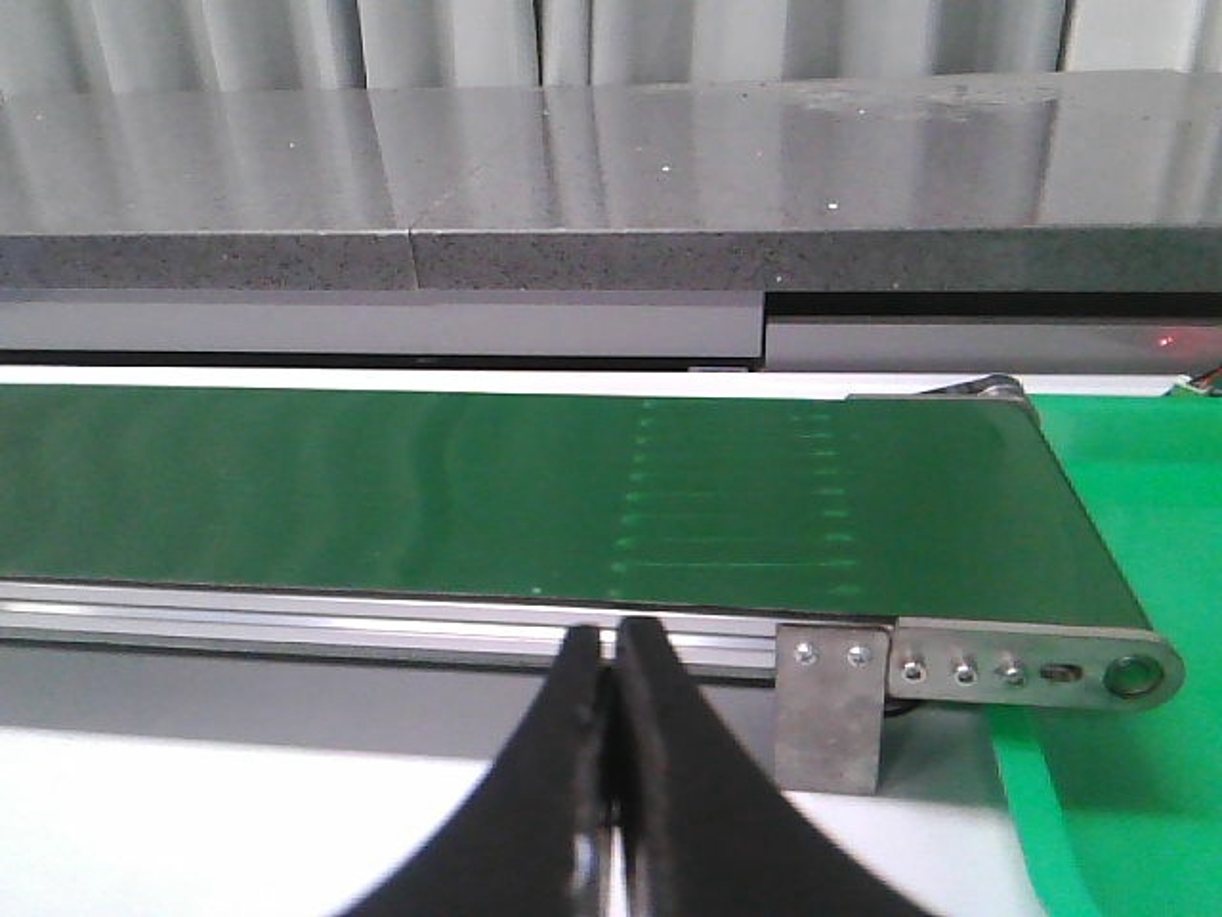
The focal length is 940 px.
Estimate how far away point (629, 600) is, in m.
0.30
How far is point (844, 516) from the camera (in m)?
0.34
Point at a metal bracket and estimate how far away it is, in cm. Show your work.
Location: (841, 703)
Opposite edges: (775, 706), (882, 713)
Size in pixels = sqrt((882 - 775)**2 + (713 - 706)**2) = 107 px
Real size ~ 3.3 cm
Distance = focal length * real size / size in pixels = 940 * 3.3 / 107 = 29.0 cm
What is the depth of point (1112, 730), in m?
0.33
